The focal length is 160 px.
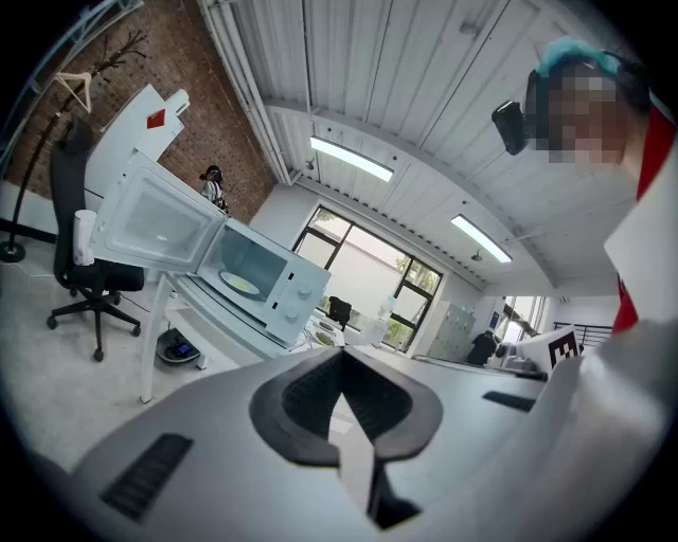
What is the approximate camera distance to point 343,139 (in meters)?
1.77

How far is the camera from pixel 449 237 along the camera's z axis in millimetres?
2484

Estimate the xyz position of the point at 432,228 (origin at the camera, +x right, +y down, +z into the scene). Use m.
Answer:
(1.586, -0.664, 2.514)

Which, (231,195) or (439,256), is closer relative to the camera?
(231,195)

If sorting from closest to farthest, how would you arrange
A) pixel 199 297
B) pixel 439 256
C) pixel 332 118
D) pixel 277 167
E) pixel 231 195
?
pixel 199 297 < pixel 332 118 < pixel 231 195 < pixel 277 167 < pixel 439 256

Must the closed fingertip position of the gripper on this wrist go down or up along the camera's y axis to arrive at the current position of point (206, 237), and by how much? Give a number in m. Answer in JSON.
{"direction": "up", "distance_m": 0.143}

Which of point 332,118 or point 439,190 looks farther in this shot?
point 439,190

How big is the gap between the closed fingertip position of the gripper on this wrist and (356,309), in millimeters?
3047

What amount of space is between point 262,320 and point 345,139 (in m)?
2.27

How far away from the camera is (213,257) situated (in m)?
0.47

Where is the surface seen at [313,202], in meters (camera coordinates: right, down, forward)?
(-0.558, -1.255, 2.993)

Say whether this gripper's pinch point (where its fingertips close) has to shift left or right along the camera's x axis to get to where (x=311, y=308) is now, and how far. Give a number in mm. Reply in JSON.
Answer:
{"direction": "left", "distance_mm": 85}

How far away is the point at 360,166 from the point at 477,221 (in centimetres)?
178.3

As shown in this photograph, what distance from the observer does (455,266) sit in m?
2.96

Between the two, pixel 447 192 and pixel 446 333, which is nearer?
pixel 447 192

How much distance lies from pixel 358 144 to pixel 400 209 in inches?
49.80

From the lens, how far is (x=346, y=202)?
294.3cm

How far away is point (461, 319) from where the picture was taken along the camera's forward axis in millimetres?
2523

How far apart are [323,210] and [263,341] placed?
3.05 metres

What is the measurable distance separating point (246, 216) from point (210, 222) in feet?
8.77

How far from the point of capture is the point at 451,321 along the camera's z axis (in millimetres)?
2511

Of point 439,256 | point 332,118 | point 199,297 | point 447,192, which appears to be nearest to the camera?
point 199,297

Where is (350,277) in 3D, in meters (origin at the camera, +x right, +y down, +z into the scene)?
(0.169, 0.226, 3.071)

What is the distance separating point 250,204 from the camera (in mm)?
2553

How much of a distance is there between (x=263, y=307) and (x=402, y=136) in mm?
1985

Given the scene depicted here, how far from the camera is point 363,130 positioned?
1.38 m

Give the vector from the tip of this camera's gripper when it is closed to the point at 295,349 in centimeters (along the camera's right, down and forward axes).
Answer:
(-14.0, 18.5, 30.4)
